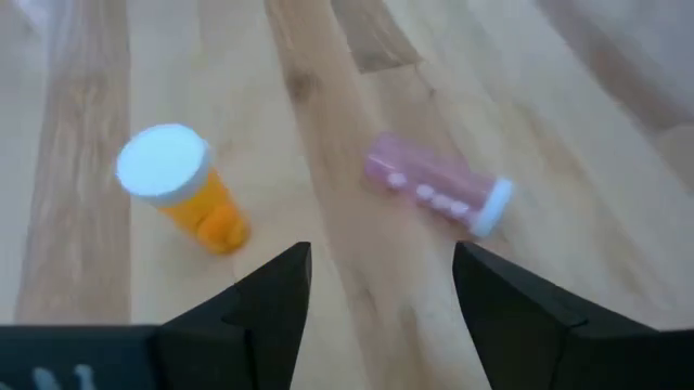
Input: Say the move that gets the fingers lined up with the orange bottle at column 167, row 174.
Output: left by 65 mm, up by 25 mm
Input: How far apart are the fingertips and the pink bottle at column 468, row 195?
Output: 77 mm
